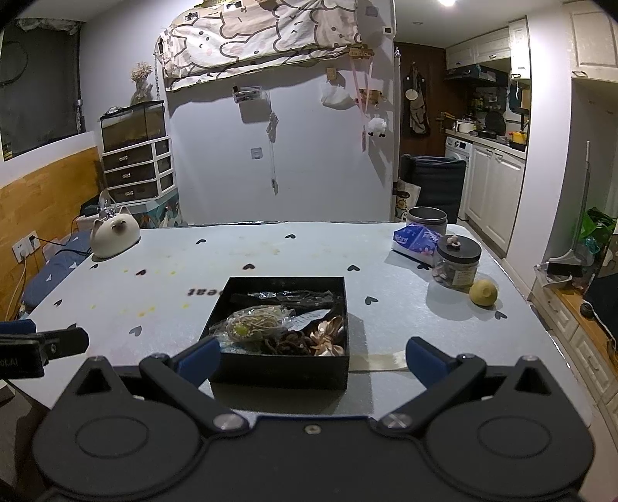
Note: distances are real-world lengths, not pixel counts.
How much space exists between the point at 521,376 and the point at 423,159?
1.480 m

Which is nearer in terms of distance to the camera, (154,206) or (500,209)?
(154,206)

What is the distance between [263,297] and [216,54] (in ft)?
4.044

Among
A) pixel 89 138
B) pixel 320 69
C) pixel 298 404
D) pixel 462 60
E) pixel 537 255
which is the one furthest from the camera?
pixel 462 60

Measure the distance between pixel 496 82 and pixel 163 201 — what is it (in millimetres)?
3068

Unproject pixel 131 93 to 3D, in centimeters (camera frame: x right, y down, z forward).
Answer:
(-98.7, -93.8, 109.3)

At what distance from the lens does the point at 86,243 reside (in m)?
0.957

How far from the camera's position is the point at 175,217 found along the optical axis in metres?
1.403

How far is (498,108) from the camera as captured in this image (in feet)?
7.216

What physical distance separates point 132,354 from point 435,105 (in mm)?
3585

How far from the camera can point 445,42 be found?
2.125 m

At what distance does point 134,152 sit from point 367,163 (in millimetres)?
1126

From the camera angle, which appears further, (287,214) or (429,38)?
(429,38)

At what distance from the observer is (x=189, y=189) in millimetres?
1405

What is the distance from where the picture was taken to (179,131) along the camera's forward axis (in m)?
1.237

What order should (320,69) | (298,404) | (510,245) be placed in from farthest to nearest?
1. (510,245)
2. (320,69)
3. (298,404)

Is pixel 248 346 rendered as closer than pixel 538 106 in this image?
Yes

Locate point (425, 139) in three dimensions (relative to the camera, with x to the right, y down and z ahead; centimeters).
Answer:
(130.5, -152.1, 299.1)

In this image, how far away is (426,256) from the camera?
60.0 centimetres

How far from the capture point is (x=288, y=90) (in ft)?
3.718

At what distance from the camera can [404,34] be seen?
7.172 feet

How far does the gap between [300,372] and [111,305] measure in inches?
18.47

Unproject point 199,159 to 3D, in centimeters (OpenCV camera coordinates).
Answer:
(-59.7, -56.2, 132.4)
